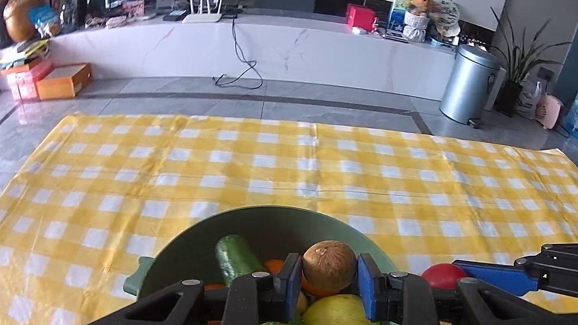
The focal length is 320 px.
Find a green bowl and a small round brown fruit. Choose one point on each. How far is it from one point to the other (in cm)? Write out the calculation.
Green bowl: at (275, 232), depth ≈ 27.6 cm
Small round brown fruit: at (330, 263), depth ≈ 14.9 cm
Offset across the image ≈ 4.9 cm
Depth offset = 27.6 − 14.9 = 12.7 cm
Straight-line distance = √(offset across the image² + depth offset²) = √(4.9² + 12.7²) = 13.6 cm
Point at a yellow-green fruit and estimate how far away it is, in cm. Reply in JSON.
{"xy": [337, 323], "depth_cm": 21.6}
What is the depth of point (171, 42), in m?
1.379
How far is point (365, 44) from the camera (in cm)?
154.5
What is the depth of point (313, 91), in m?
1.578
